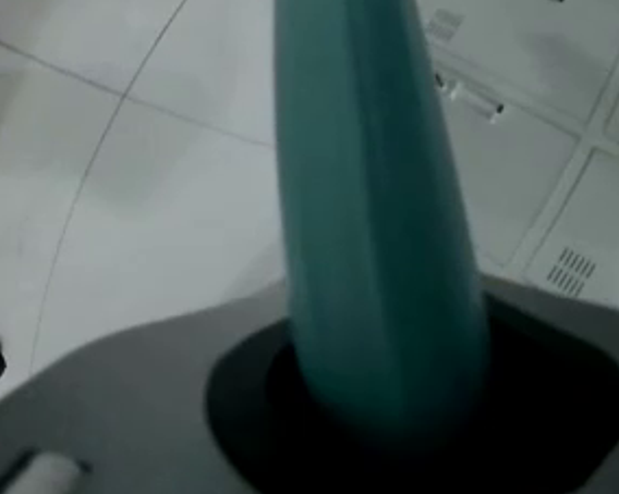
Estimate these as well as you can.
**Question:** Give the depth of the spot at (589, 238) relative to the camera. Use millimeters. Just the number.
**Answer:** 424

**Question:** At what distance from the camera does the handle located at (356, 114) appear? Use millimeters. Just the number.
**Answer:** 72

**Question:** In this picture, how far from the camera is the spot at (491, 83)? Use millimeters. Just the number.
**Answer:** 471

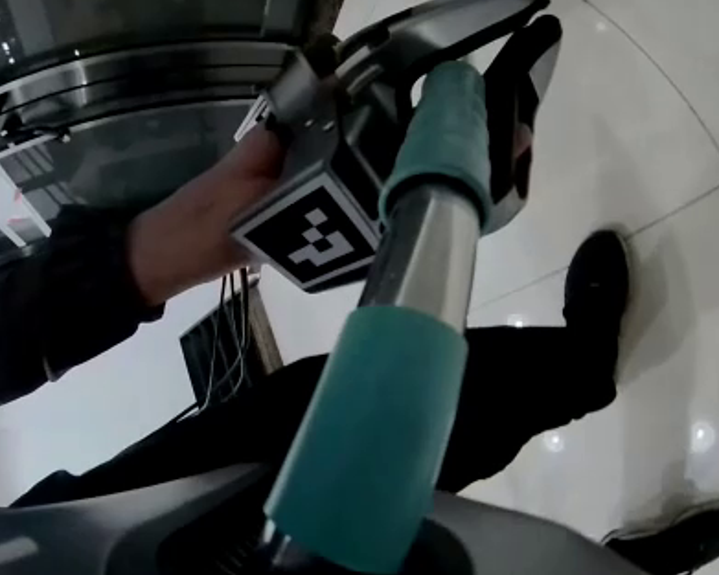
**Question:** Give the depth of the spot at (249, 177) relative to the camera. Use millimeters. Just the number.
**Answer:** 129

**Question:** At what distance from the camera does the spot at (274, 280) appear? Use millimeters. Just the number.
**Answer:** 2291

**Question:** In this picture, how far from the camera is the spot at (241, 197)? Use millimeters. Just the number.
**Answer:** 128

